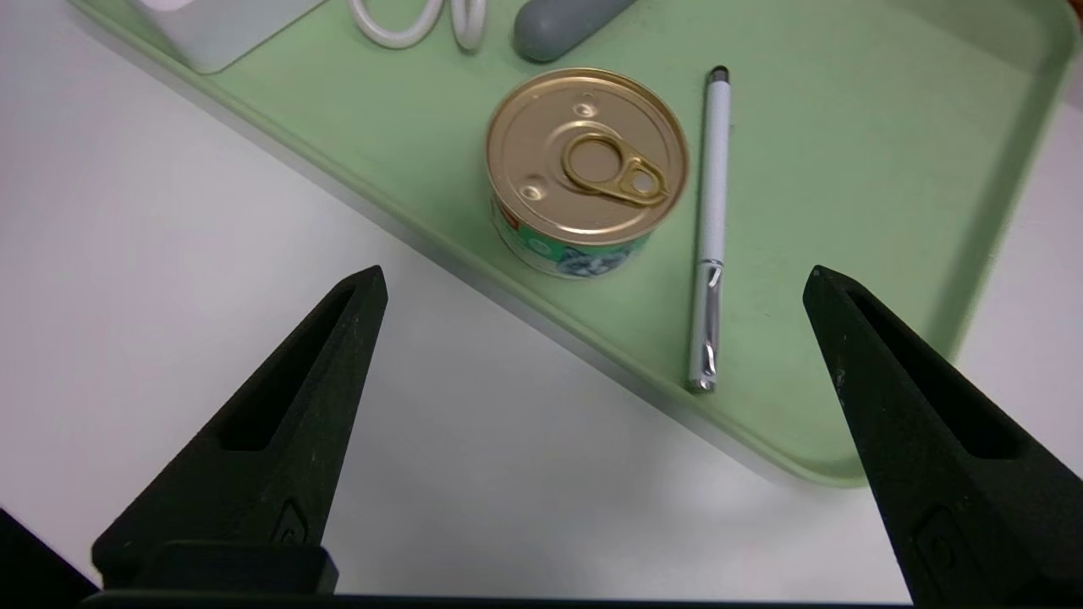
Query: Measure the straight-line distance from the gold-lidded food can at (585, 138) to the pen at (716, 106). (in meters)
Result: Roughly 0.076 m
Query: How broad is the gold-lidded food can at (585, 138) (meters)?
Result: Roughly 0.064 m
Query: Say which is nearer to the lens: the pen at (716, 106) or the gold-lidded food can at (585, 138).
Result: The gold-lidded food can
